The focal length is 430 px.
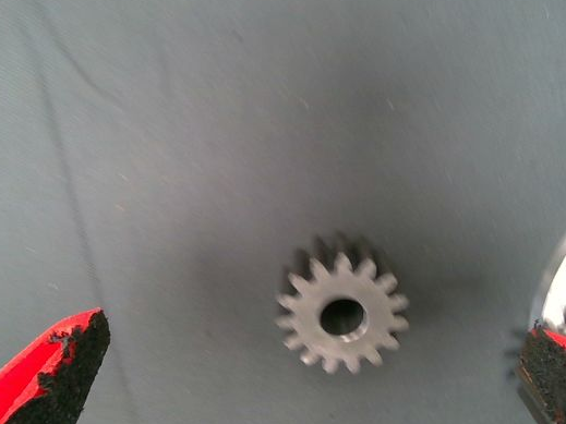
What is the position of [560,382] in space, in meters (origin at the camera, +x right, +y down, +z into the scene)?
(0.056, 0.034, 0.084)

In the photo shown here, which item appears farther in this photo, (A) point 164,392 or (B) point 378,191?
(A) point 164,392

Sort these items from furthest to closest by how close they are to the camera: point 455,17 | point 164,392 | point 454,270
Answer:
1. point 164,392
2. point 454,270
3. point 455,17

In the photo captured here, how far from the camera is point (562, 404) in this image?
3.26 inches

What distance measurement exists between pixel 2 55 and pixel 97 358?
0.378ft

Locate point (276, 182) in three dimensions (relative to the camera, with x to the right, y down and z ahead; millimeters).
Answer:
(-2, -10, 151)

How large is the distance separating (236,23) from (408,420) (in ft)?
0.553

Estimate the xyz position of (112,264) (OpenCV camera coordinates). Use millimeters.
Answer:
(-66, 20, 162)

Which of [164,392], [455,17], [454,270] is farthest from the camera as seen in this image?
[164,392]

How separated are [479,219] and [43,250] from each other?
0.164m

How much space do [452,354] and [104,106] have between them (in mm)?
161

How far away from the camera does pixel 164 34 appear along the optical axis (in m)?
0.140

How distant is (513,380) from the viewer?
0.169m

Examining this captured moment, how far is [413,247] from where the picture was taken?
0.156 meters

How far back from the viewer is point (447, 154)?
0.147m

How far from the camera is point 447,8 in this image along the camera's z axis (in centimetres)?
13.5

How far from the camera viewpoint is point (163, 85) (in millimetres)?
144

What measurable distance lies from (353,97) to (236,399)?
130 mm

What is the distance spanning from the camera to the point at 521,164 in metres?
0.147

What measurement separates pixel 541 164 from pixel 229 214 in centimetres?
10.9

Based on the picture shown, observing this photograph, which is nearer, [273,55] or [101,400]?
[273,55]

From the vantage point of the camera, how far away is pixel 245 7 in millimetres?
138
